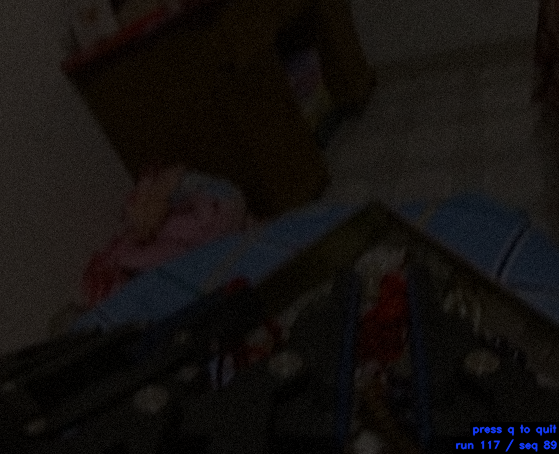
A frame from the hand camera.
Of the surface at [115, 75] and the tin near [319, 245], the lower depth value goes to the tin near [319, 245].
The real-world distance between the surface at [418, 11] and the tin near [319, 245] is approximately 192 centimeters.
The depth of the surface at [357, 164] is 165 centimeters.
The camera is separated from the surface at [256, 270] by 39 centimeters.
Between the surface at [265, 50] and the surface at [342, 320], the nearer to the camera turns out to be the surface at [342, 320].
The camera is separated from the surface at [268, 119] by 130 centimeters.
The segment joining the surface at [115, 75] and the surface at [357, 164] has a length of 95 centimeters.
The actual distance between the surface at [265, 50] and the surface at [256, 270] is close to 104 centimeters.
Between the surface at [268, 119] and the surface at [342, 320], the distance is 125 centimeters.
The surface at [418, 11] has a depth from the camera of 182 centimeters.
